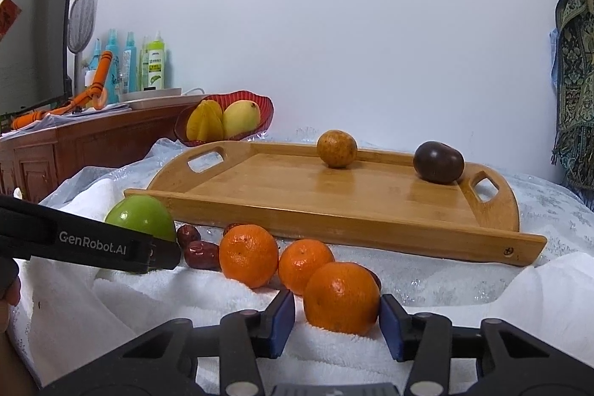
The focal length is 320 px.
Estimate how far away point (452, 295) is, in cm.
19.3
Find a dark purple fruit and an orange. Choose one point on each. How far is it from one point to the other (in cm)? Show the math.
Dark purple fruit: at (437, 162), depth ~ 36.1 cm
Orange: at (340, 294), depth ~ 14.4 cm
Difference in the image plane ~ 15.9 cm
Depth difference = 36.1 - 14.4 = 21.7 cm
Total distance = sqrt(difference in the image plane**2 + depth difference**2) = sqrt(15.9**2 + 21.7**2) = 26.9 cm
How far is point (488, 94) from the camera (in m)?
0.672
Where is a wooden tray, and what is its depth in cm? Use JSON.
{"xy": [376, 202], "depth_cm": 30.5}
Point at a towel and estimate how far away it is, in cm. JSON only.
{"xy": [74, 313], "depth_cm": 12.5}
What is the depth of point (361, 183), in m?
0.362
